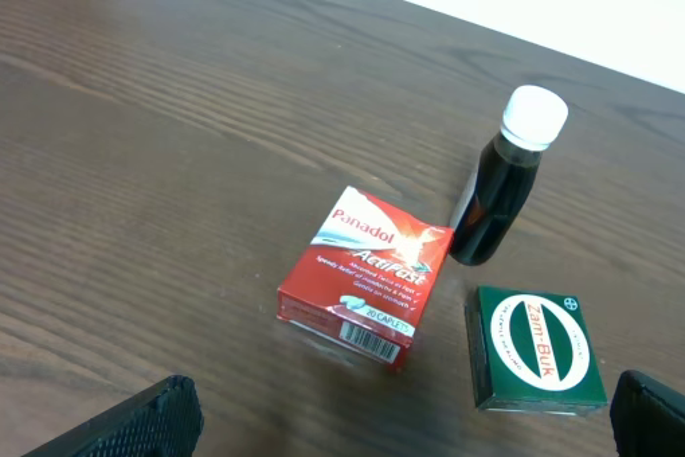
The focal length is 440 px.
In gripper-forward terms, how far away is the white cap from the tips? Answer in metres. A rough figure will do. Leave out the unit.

0.16

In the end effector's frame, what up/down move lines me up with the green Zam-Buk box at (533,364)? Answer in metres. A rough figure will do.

0.08 down

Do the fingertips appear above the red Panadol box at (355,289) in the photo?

no

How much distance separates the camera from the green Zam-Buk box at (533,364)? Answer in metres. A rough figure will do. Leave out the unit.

0.22

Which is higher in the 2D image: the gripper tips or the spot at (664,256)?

the spot at (664,256)

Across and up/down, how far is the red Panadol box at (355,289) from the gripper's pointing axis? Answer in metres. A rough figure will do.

0.02 left and 0.05 down

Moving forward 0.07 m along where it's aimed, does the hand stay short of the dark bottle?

yes

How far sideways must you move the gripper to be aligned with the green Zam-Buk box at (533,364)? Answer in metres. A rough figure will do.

0.07 right

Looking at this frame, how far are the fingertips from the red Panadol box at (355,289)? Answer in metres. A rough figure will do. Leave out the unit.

0.13

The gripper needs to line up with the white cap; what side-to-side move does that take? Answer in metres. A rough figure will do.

0.07 right

